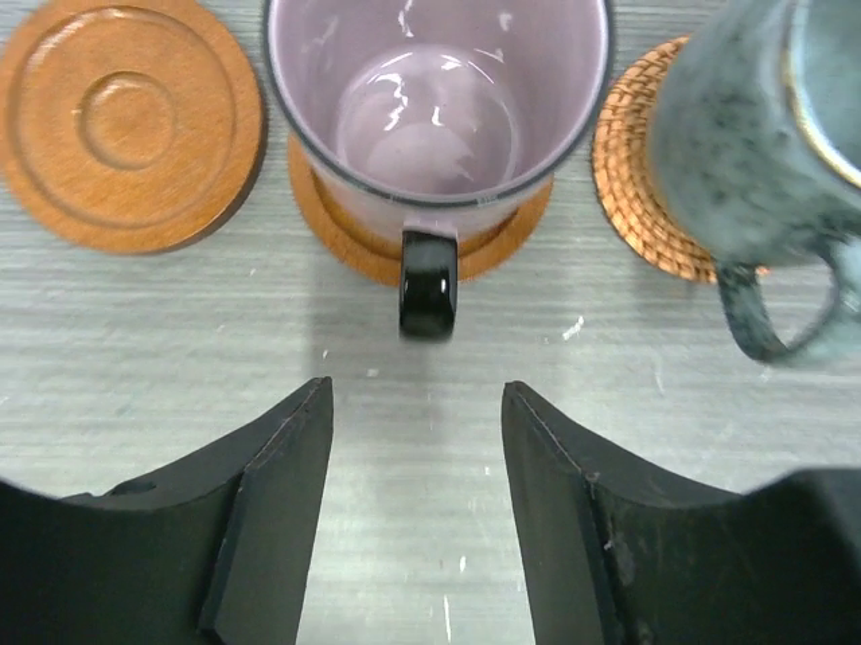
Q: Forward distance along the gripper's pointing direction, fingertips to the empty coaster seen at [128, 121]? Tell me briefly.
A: Approximately 5 in.
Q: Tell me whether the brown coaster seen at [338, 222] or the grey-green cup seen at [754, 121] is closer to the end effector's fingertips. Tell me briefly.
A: It's the brown coaster.
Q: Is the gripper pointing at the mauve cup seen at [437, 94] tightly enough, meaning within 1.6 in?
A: yes
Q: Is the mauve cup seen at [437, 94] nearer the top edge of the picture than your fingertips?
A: Yes.
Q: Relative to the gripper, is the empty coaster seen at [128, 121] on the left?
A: yes
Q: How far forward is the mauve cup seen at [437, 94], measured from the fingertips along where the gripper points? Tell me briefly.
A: Estimated 5 in.
